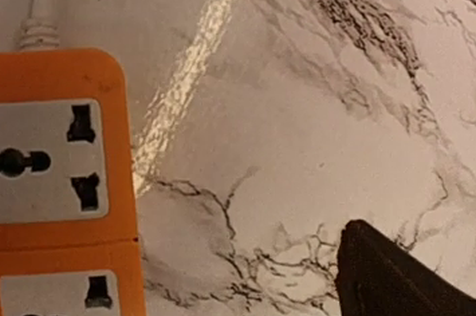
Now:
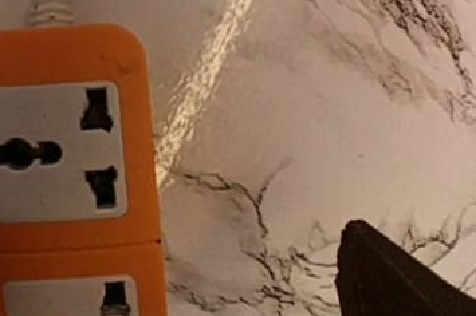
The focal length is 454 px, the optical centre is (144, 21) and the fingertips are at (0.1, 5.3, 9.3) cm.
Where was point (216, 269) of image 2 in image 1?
[188, 267]
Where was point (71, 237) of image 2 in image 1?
[59, 236]
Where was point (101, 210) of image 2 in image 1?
[85, 212]
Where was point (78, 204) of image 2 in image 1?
[65, 207]
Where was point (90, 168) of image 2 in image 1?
[75, 175]
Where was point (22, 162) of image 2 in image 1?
[15, 170]
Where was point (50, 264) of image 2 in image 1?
[40, 260]
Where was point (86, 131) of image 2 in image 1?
[72, 143]
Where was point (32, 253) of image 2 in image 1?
[25, 251]
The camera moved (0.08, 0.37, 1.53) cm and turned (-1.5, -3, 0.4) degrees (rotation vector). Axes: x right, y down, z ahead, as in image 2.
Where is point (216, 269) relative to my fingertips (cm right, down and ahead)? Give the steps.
Same point in image 1: (188, 267)
Lens distortion: too large to triangulate
Depth by eye: about 13.1 cm
Right of the camera: about 2.4 cm
Down from the camera: about 8.0 cm
Offset = (right, down, depth) - fingertips = (2.4, 8.0, 13.1) - (0.1, 5.3, 9.3) = (2.3, 2.7, 3.8) cm
Between the fingers? no
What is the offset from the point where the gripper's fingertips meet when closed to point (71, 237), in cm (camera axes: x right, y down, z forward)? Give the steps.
Same point in image 1: (59, 236)
Lens distortion: too large to triangulate
Depth by eye: about 9.9 cm
Right of the camera: about -1.7 cm
Down from the camera: about 5.1 cm
Offset = (right, down, depth) - fingertips = (-1.7, 5.1, 9.9) - (0.1, 5.3, 9.3) = (-1.8, -0.2, 0.6) cm
Between the fingers? maybe
